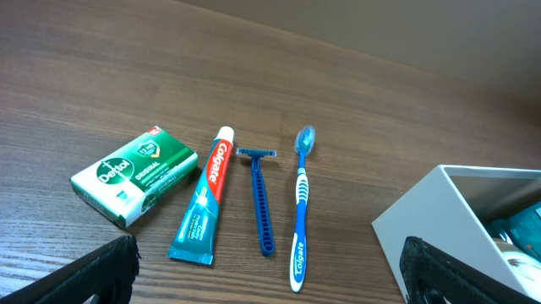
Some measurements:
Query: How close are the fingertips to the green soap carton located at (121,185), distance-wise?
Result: About 0.166 m.
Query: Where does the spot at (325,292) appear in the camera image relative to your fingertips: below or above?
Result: Below.
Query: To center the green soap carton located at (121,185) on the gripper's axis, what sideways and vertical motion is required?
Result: Left 0.117 m and down 0.045 m.
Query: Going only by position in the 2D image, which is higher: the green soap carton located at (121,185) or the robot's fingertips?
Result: The green soap carton located at (121,185).
